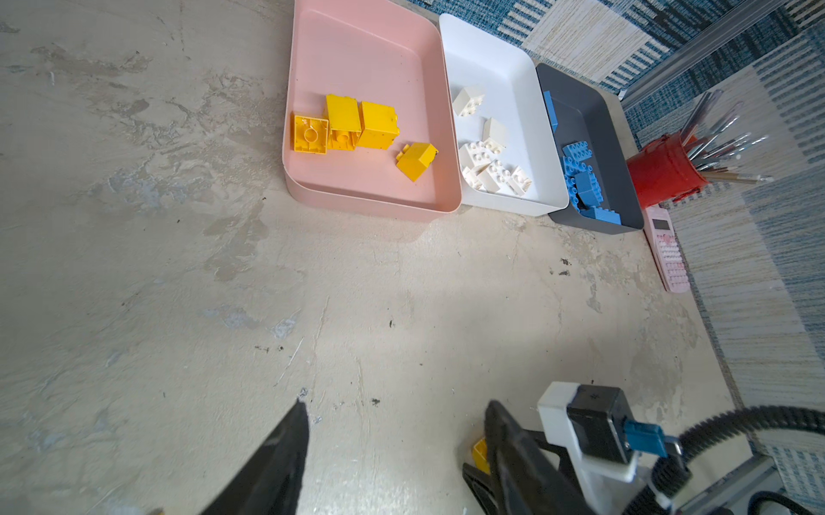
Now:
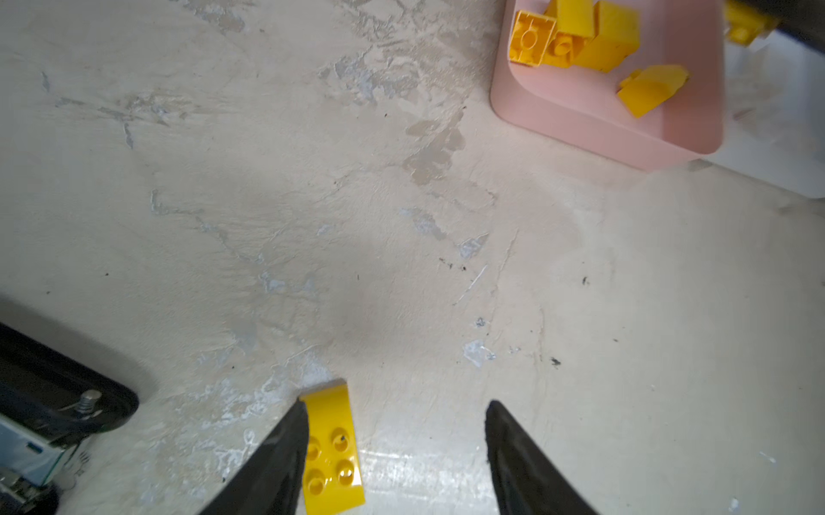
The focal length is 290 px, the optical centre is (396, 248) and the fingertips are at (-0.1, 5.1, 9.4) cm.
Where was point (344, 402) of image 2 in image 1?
out of view
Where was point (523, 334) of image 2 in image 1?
[344, 388]
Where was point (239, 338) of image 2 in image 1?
out of view
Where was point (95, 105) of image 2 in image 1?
out of view
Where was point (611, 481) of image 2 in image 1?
[433, 481]
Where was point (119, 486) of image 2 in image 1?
out of view
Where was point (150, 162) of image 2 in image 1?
out of view
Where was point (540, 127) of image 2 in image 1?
[335, 205]
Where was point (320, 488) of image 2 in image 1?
out of view
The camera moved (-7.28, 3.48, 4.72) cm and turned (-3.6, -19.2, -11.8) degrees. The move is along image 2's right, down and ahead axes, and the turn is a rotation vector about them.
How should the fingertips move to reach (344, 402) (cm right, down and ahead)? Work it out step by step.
Same point in image 1: out of view, so can't triangulate
Estimated depth ≈ 17.3 cm
Right of the camera ≈ -3.1 cm
Down from the camera ≈ 8.6 cm
Offset = (right, down, depth) - fingertips = (-3.1, 8.6, 17.3) - (-0.1, 5.1, 9.4) = (-3.0, 3.5, 7.9) cm
Is that point where the fingertips would close? no
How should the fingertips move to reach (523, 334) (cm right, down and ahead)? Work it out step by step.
Same point in image 1: (344, 388)
Lens distortion: small
Without the rotation = (344, 388) rotated by (3.6, 19.2, 11.8) degrees = (417, 361)
Shift in x = 417 - 523 = -106 px
Pixels from centre = 417 - 396 = 21 px
Depth = (focal length * move right - pixels from centre * move ahead) / shift = (290 * (-7.28) - 21 * 4.72) / (-106) = (-2111.2 - 99.12) / (-106) = -2210.32 / (-106) = 20.9 cm
Right of the camera ≈ 9.1 cm
Down from the camera ≈ 5.8 cm
Offset = (right, down, depth) - fingertips = (9.1, 5.8, 20.9) - (-0.1, 5.1, 9.4) = (9.2, 0.7, 11.5) cm
Is that point where the fingertips would close? no
